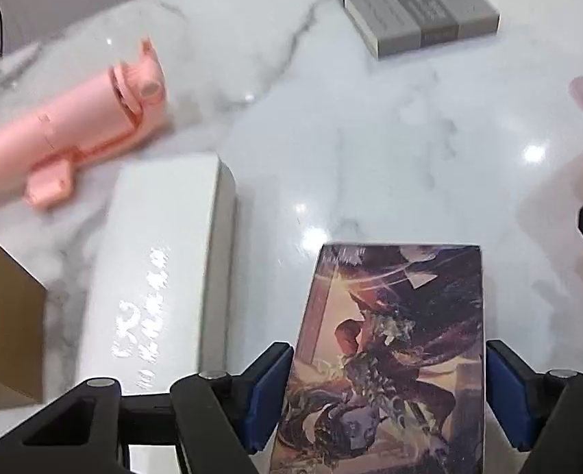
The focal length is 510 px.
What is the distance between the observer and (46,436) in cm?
8.1

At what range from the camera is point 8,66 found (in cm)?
35.5

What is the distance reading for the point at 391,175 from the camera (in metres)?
0.234

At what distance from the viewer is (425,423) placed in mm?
117

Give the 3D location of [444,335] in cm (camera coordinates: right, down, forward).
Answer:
(4.2, 2.7, 13.4)

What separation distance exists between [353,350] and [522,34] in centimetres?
24.3

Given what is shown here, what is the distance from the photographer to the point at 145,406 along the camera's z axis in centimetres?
9.6

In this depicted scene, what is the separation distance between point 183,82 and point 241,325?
163 mm

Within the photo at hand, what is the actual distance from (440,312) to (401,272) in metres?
0.020

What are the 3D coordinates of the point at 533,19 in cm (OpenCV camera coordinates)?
(15.2, -14.4, 28.2)

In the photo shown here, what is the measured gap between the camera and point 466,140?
0.238m

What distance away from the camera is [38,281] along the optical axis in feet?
0.753

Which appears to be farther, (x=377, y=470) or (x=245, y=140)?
(x=245, y=140)

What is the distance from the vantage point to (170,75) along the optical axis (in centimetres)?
30.2

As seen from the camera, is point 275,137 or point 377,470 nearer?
point 377,470

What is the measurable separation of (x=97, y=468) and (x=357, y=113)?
224 mm

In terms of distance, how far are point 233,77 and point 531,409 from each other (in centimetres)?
25.1

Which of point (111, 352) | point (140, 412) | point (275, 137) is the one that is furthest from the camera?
point (275, 137)

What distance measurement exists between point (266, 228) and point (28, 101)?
22.3 cm

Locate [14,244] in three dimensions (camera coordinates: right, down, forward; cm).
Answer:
(-15.5, 0.4, 25.3)

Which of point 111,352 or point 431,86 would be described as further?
point 431,86

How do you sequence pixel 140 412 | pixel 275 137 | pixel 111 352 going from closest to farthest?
pixel 140 412, pixel 111 352, pixel 275 137

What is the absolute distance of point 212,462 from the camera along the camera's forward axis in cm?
7.3
